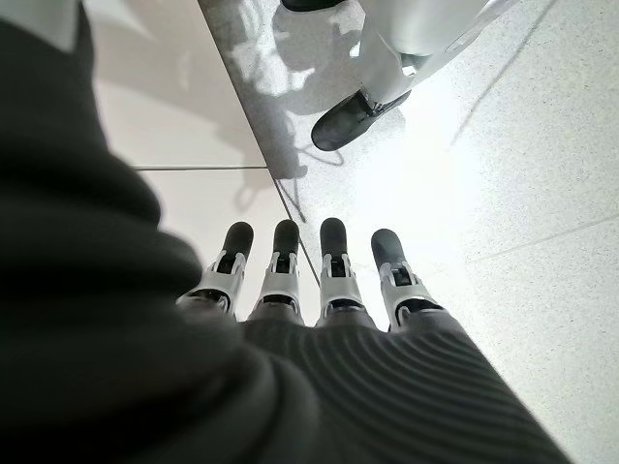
Input: What's the distance from my viewpoint to the floor near 504,172? In inches, please. Just the number.
Output: 20.3
Input: What's the distance from my viewpoint to the spot at pixel 546,154? In inches, please. Just the number.
Output: 19.8
Input: What's the distance from my viewpoint to the spot at pixel 408,231? In inches, please. Just the number.
Output: 21.4
